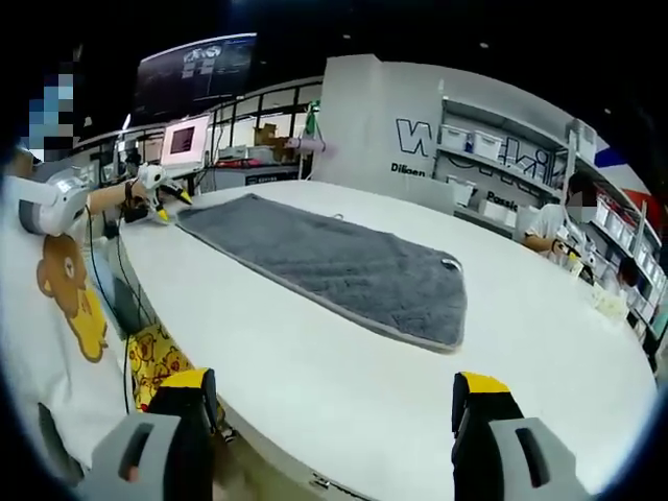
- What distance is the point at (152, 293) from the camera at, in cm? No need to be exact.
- ~24 cm
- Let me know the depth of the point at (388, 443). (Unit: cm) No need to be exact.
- ~13 cm
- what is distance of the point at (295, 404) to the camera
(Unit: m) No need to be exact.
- ~0.16 m
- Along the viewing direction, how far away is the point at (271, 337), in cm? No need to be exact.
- ~22 cm
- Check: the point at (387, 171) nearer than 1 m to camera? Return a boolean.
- false
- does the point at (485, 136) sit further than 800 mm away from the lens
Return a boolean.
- true
